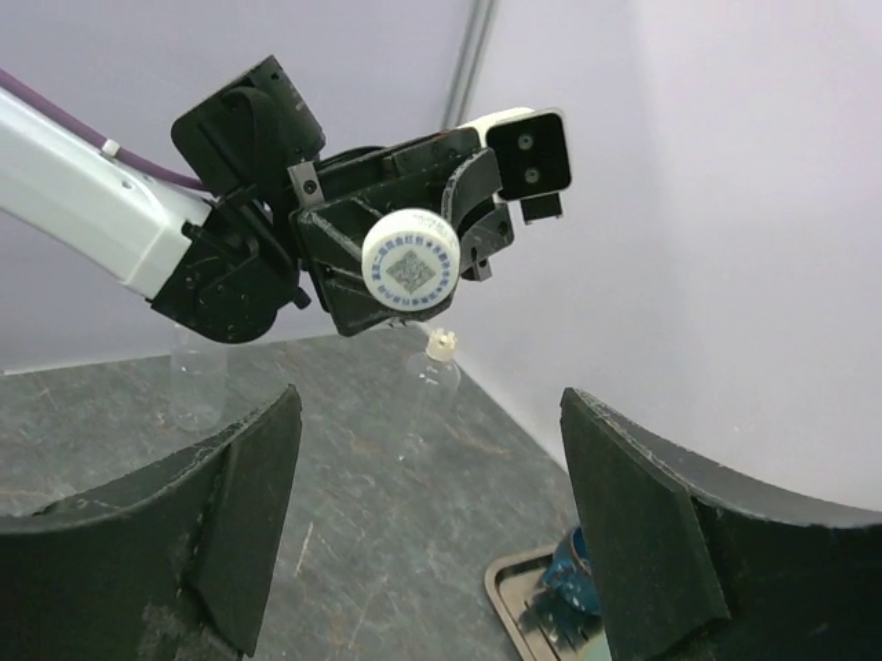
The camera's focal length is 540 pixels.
**Question:** Hey, the place where the tray at 513,577 is: how would the bottle at 197,389 have to move to get there, in the camera's left/right, up/down and forward/back?
**Answer:** Right: 14.4in; down: 8.1in; back: 1.4in

**Question:** depth check: moving the bottle to the tiny cap at 411,247, does it go closer to the camera or farther from it?
**Answer:** Closer

**Question:** Is the width of the tiny cap at 411,247 under 2in?
**Answer:** Yes

**Question:** To get to the tiny cap at 411,247, what vertical direction in the photo does the tray at 513,577 need to move in?
**Answer:** Up

**Question:** Taking the tiny cap at 411,247 as the reference point, is the bottle to the right or to the left in the picture?
**Answer:** Left

